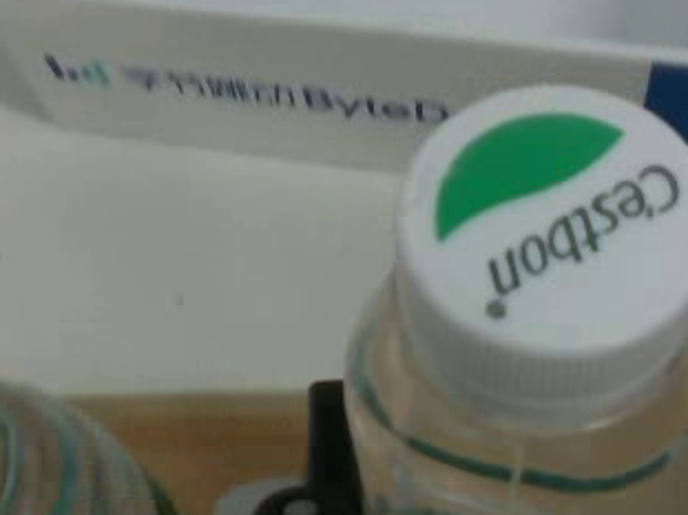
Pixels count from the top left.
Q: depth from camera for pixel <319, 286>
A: 397 millimetres
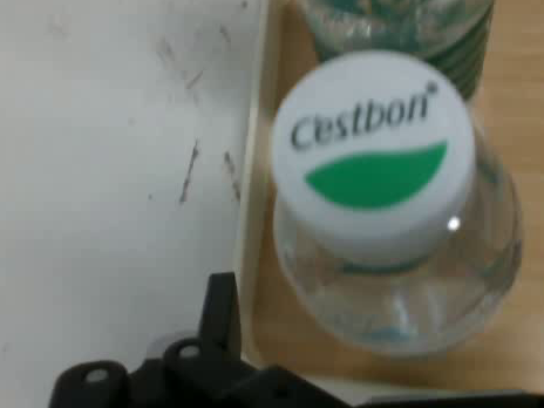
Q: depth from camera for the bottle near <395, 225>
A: 105 millimetres
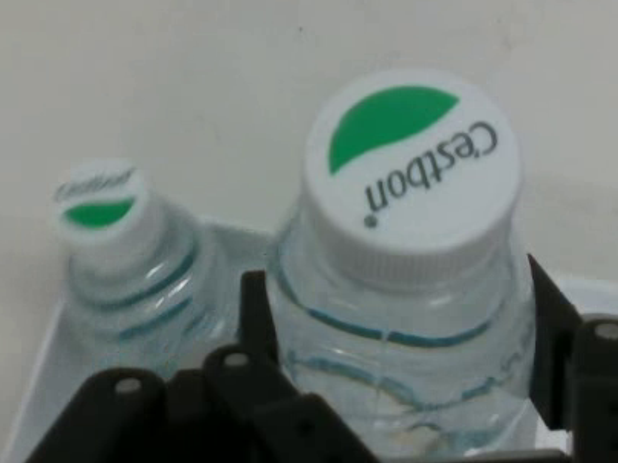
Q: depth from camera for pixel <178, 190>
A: 494 millimetres
